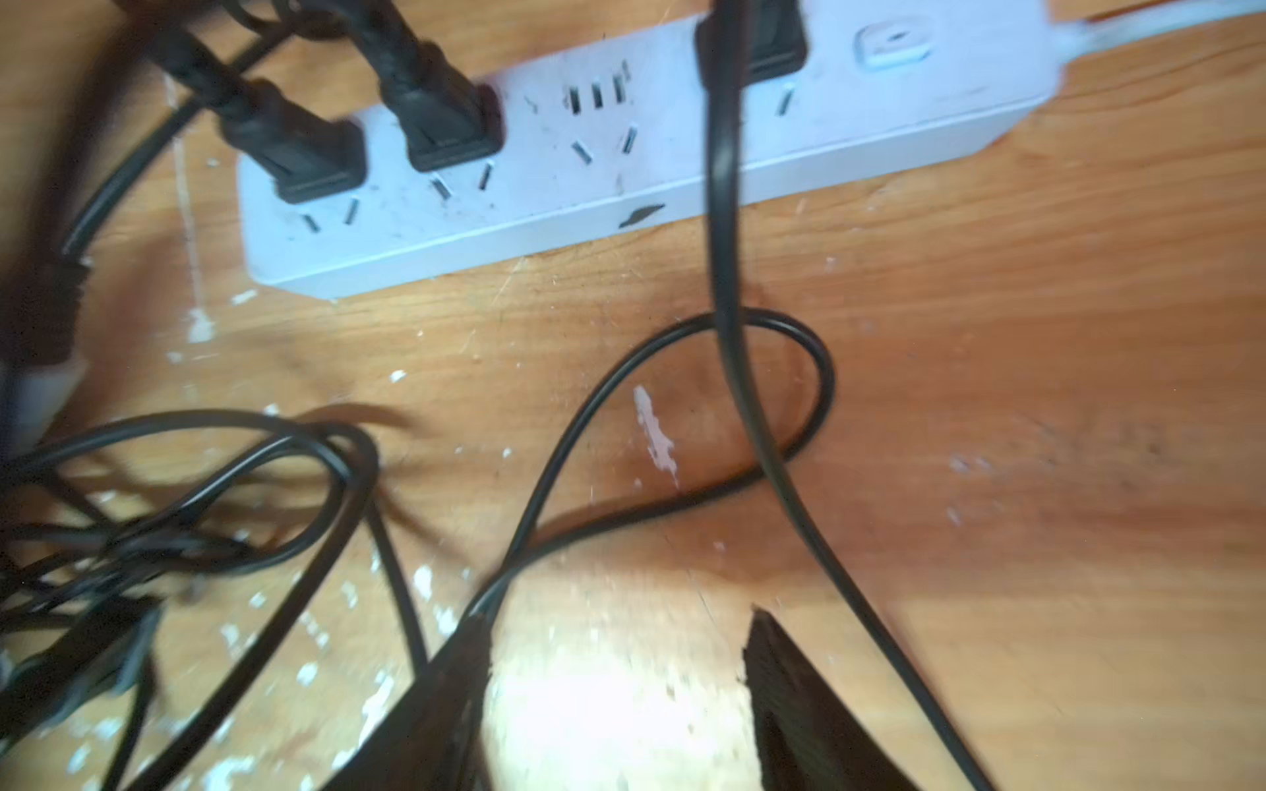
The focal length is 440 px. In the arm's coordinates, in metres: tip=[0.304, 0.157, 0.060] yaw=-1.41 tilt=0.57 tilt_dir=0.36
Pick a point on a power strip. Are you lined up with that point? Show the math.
Power strip: at (616, 170)
Spot straight below the gripper: (641, 570)
Error right in the image ≈ -0.005 m
Error up in the image ≈ 0.109 m
Image right, in the arm's axes = (cos(yaw), sin(yaw)) = (cos(-1.41), sin(-1.41)) = (0.160, -0.987)
Image up, in the arm's axes = (-sin(yaw), cos(yaw)) = (0.987, 0.160)
Move = error right × image right + error up × image up = -0.005 × (0.160, -0.987) + 0.109 × (0.987, 0.160) = (0.107, 0.022) m
Goal = tip + move = (0.304, 0.157) + (0.107, 0.022) = (0.411, 0.179) m
Length of the move = √(0.107² + 0.022²) = 0.109 m
Lined up (within 0.02 m)? 0.109 ≥ 0.02, so no
